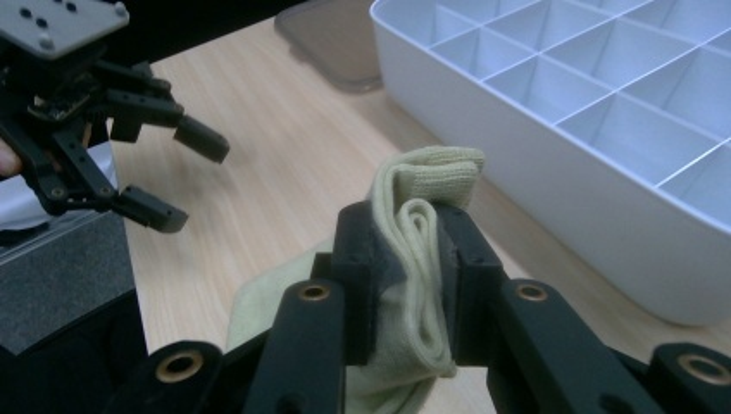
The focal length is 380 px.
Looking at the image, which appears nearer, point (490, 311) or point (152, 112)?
point (490, 311)

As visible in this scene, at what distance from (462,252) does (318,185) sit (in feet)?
0.731

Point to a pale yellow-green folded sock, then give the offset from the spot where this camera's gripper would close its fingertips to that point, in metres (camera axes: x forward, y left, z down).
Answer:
[423,233], offset (-0.023, -0.005, 0.000)

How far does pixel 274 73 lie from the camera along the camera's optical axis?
1.328ft

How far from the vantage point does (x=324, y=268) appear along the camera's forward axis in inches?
3.19

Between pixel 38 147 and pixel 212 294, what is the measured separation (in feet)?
0.417

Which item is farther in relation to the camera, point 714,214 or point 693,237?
point 714,214

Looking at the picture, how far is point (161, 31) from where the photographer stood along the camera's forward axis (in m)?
0.542

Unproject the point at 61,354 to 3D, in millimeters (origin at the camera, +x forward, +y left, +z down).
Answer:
(322, 262, 128)

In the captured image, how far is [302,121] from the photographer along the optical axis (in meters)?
0.343

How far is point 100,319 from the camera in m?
0.377

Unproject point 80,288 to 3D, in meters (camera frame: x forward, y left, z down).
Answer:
(1.026, 0.785, 0.227)

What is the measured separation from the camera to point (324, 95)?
0.366 metres

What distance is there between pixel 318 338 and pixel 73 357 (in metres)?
0.374

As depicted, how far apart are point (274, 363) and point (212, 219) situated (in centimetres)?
25.0

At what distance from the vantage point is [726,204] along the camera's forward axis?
0.654 ft

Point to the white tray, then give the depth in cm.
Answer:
[519, 145], 20.7 cm

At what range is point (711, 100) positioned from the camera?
0.820 ft

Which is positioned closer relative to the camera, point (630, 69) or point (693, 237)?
point (693, 237)
